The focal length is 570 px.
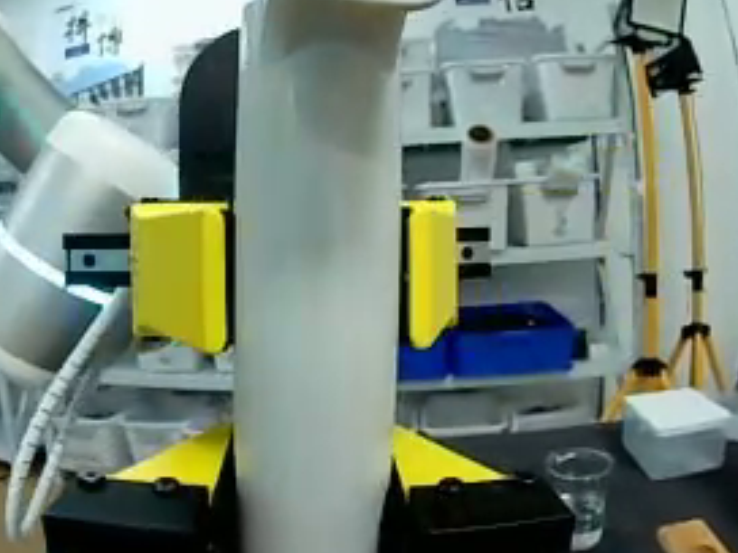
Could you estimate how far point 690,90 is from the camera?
6.019 feet

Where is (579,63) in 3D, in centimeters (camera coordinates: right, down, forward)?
(74.5, -71.7, 179.7)

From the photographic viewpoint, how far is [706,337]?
1899mm

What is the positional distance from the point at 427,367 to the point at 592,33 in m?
1.644

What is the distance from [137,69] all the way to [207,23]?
419mm

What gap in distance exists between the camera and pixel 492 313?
92.73 inches

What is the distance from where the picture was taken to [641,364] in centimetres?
176.4

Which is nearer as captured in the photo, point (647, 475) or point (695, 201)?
point (647, 475)

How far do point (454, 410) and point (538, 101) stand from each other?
1.197m

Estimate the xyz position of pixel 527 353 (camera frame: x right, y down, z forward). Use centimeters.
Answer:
(52.8, 26.1, 184.7)

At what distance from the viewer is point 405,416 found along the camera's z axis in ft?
7.198

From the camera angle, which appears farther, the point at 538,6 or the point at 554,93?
the point at 538,6

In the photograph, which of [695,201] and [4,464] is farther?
[4,464]

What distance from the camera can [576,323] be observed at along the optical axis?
2.384 metres

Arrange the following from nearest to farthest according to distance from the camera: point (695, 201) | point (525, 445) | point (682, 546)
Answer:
point (682, 546) < point (525, 445) < point (695, 201)

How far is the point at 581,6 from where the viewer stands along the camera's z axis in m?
2.271

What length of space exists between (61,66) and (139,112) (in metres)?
0.976

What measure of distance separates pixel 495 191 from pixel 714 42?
1566 millimetres

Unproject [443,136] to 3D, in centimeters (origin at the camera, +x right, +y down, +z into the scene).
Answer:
(25.5, -46.4, 187.2)

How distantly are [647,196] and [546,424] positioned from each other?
3.092 feet

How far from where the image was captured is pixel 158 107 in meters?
2.027

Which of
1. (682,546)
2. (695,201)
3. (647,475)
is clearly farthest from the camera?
(695,201)

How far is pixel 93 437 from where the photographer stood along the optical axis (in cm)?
205.3
